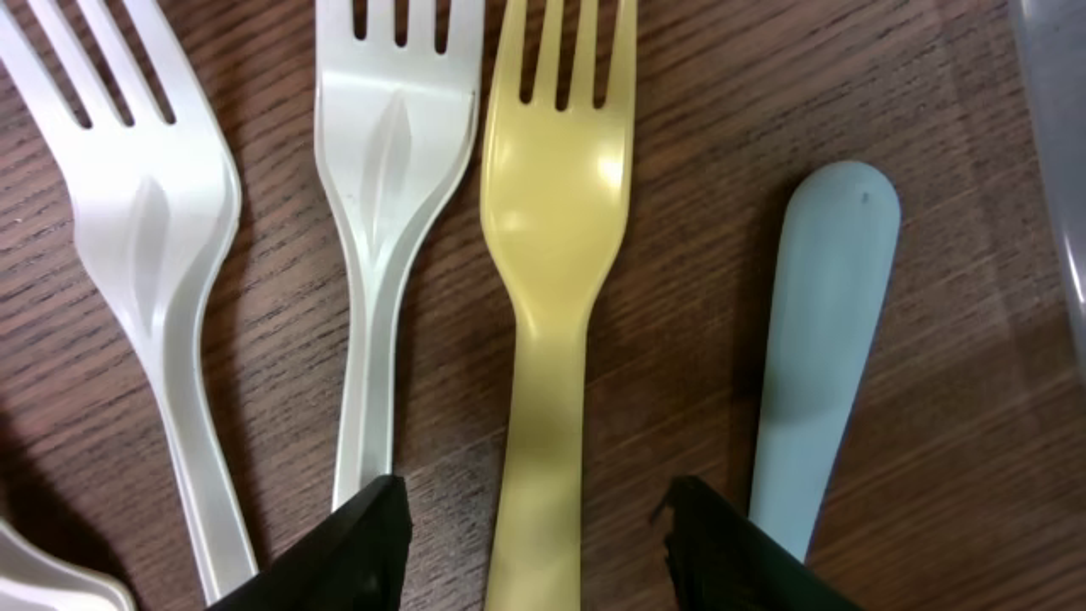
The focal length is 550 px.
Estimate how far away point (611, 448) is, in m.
0.111
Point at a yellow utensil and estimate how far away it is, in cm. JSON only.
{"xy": [555, 151], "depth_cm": 9.3}
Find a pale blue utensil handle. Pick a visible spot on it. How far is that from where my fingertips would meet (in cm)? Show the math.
Where the fingertips would meet: pixel (537, 501), depth: about 9.5 cm
Pale blue utensil handle: pixel (842, 219), depth: about 9.7 cm
Ahead = object depth - fingertip depth = 9.7 - 9.5 = 0.2 cm
Right of the fingertips: about 5.4 cm
Down from the fingertips: about -4.9 cm
Straight-line distance = sqrt(ahead^2 + right^2 + down^2) = sqrt(0.2^2 + 5.4^2 + (-4.9)^2) = 7.3 cm
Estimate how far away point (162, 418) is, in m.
0.094
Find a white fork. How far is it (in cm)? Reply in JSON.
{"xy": [148, 172], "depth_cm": 8.8}
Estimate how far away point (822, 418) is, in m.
0.105
